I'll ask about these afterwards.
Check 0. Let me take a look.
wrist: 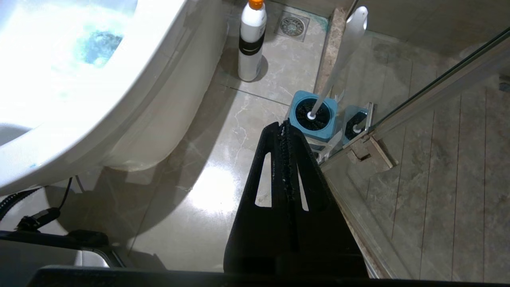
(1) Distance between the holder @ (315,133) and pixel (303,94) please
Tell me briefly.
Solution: Just about 9.4 centimeters.
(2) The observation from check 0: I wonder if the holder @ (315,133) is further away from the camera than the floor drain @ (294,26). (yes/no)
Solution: no
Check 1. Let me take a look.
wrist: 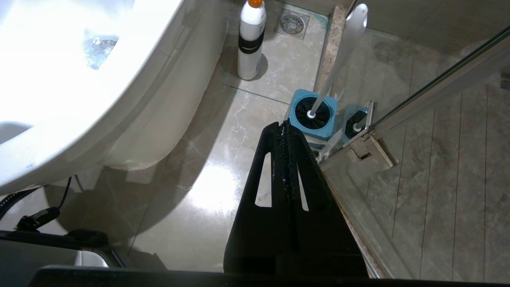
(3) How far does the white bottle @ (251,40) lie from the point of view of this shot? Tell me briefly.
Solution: Close to 59.7 centimeters.
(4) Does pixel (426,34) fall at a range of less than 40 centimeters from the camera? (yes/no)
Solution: no
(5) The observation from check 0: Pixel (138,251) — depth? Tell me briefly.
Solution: 60.9 centimeters or so.
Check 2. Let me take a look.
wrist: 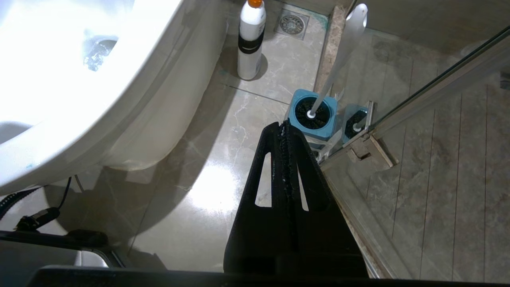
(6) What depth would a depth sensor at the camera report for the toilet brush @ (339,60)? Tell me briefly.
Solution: About 38.7 centimeters from the camera.
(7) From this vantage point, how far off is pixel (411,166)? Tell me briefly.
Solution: 70.5 centimeters, roughly.
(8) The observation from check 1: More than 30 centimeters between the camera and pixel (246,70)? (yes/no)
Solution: yes
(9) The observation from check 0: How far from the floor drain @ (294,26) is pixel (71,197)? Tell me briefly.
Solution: Best guess: 80.9 centimeters.
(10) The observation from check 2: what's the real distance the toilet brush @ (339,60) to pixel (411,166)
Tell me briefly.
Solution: I get 48.1 centimeters.
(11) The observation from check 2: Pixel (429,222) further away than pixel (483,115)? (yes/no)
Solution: no
